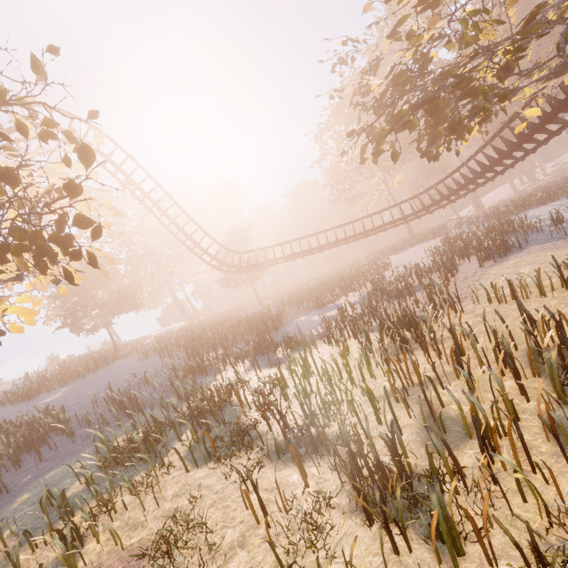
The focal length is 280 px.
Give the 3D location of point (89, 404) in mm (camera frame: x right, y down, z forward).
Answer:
(-11693, 7218, 17047)

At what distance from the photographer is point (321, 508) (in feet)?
17.2

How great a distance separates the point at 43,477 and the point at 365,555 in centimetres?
1196

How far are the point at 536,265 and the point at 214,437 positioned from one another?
49.9 feet

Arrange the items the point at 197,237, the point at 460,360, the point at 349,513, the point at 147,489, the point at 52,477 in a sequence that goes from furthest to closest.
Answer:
the point at 197,237 → the point at 52,477 → the point at 147,489 → the point at 460,360 → the point at 349,513

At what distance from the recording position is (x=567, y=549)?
3.37 m

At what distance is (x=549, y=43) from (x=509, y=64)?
155 ft

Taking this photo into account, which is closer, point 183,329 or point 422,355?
point 422,355

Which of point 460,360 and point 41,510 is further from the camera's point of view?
point 41,510

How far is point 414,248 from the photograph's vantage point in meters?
35.9

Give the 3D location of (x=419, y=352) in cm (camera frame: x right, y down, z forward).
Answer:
(436, 222, 916)

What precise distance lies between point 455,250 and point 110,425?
2191 cm

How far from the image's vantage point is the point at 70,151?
26.1 ft

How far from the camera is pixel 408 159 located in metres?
38.6

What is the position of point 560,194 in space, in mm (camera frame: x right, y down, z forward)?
(29370, -9476, 30172)

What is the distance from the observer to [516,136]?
1508cm

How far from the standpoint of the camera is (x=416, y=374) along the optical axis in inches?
299

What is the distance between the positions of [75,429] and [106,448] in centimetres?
531

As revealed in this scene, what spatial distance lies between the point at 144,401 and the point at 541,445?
15272 millimetres

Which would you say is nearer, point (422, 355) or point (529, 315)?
point (529, 315)

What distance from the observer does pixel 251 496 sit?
6.21 metres

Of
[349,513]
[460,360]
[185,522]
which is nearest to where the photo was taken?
[349,513]

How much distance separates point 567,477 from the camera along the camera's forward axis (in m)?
4.12
